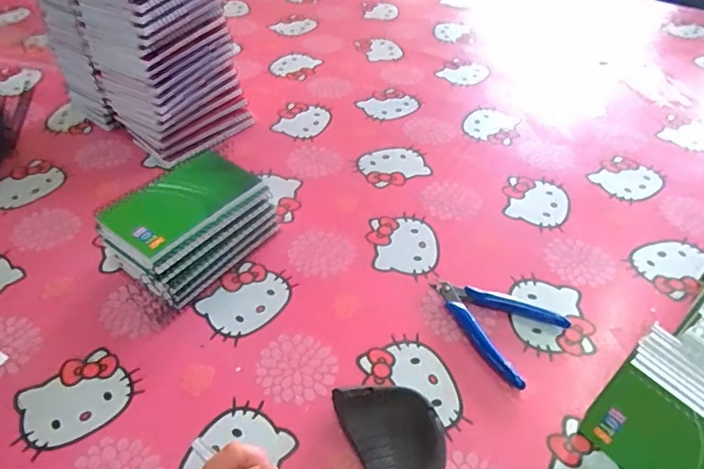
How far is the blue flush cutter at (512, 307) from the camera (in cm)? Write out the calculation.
Opposite edges: (437, 287), (570, 326)
Actual size across the view: about 12.4 cm
Size in the image = sqrt((570 - 437)^2 + (326 - 287)^2) = 139 px
Focal length: about 520 px
Distance from the camera = focal length * actual size / size in the image = 520 * 12.4 / 139 = 46.4 cm
